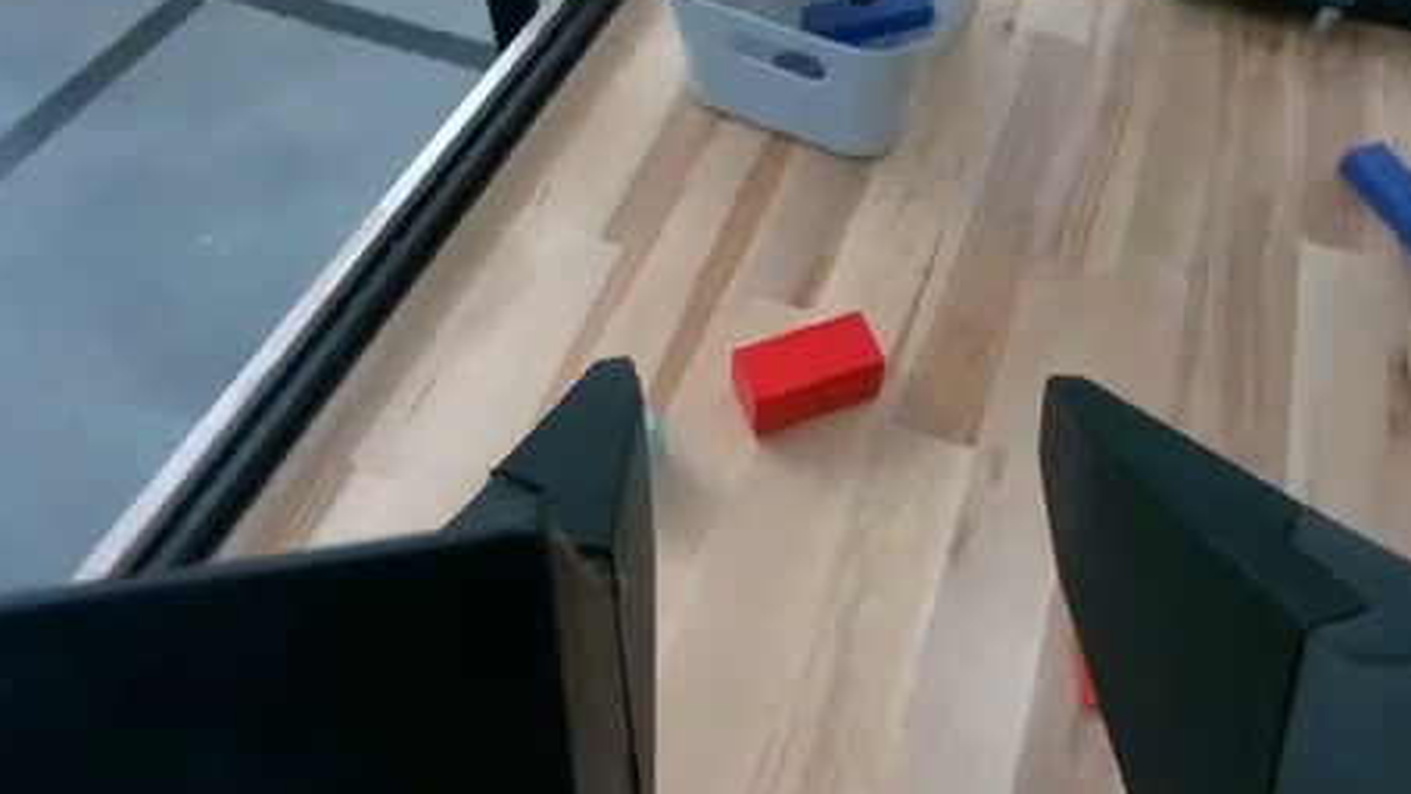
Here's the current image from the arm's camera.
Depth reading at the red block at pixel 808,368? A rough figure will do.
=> Roughly 43 cm from the viewpoint.
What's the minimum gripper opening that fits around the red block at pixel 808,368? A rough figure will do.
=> The red block at pixel 808,368: about 4 cm.
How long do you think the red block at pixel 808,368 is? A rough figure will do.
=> Around 6 cm, longest side.
